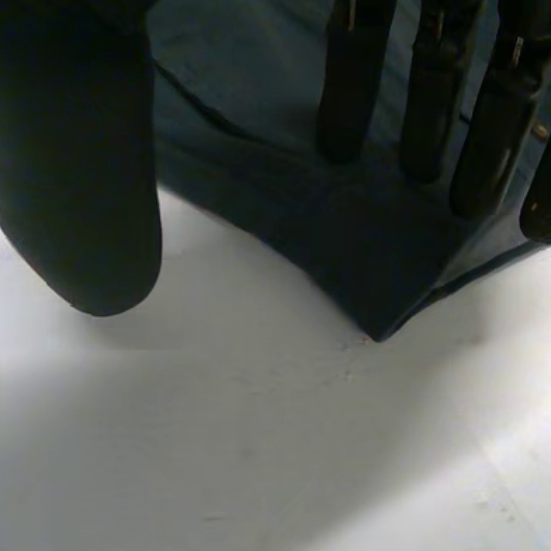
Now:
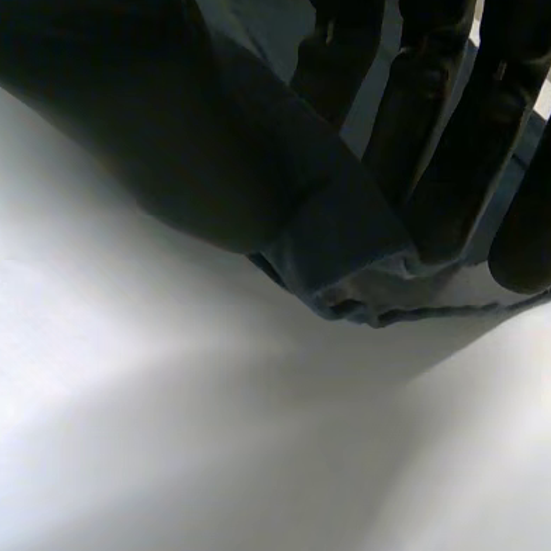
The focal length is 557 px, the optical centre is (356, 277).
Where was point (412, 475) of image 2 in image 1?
[453, 386]
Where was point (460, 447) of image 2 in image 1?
[506, 366]
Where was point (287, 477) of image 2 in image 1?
[315, 366]
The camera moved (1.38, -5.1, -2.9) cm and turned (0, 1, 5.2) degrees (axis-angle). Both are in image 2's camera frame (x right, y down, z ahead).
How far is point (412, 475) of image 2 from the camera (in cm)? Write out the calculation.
In image 1: (453, 386)
Lens distortion: small
With the camera's turn undone = (453, 386) rotated by (0, -1, -5.2) degrees = (452, 377)
Shift in y = 377 - 475 = -98 px
Pixels from centre = 377 - 277 = 100 px
Depth = (focal length · move down - pixels from centre · move ahead) / shift = (557 · (-5.1) - 100 · (-2.9)) / (-98) = (-2840.7 - (-290)) / (-98) = -2550.7 / (-98) = 26.0 cm
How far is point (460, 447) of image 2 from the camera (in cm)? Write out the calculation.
In image 1: (506, 366)
Lens distortion: small
With the camera's turn undone = (506, 366) rotated by (0, -1, -5.2) degrees = (503, 352)
Shift in y = 352 - 447 = -95 px
Pixels from centre = 352 - 277 = 75 px
Depth = (focal length · move down - pixels from centre · move ahead) / shift = (557 · (-5.1) - 75 · (-2.9)) / (-95) = (-2840.7 - (-217.5)) / (-95) = -2623.2 / (-95) = 27.6 cm
